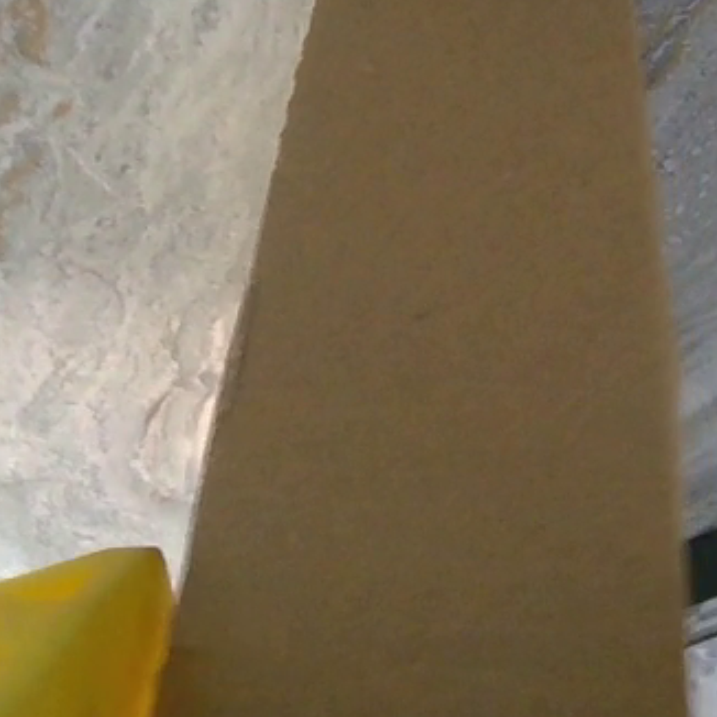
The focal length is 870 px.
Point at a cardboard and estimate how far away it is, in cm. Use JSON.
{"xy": [434, 597], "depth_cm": 8.2}
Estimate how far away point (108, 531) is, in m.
0.310
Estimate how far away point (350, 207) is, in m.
0.110
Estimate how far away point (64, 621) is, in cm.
7.3
